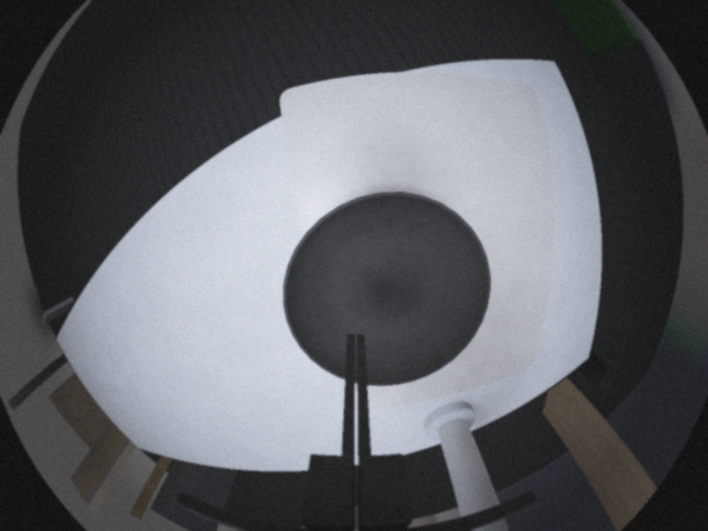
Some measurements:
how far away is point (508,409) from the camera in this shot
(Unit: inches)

The camera is 12.6 inches from point (508,409).

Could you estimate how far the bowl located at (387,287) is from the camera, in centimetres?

It's about 24.2 centimetres away.

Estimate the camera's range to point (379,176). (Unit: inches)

Depth: 8.5 inches.

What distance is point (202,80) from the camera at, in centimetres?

Somewhere near 65.5 centimetres.

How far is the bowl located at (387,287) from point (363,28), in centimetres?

Roughly 107.0 centimetres.

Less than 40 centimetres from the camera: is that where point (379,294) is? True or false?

true

